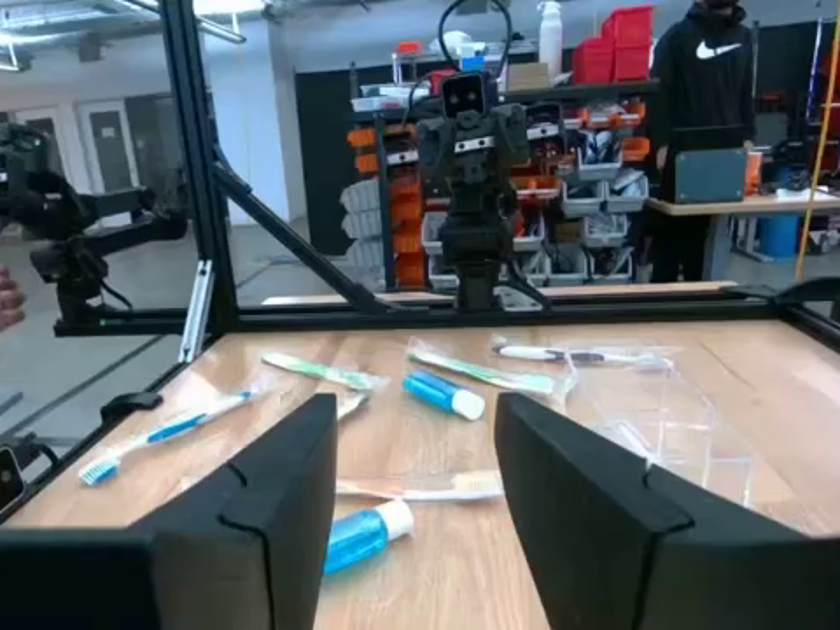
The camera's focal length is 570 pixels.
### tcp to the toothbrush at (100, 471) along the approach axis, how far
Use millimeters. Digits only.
289

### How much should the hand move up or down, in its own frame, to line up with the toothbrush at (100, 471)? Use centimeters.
22.2 down

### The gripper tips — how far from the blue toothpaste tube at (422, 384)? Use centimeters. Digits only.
44.9

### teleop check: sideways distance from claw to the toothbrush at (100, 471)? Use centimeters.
22.4 to the left

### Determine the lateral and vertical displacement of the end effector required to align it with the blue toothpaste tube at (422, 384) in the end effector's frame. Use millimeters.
48 to the right, then 199 down

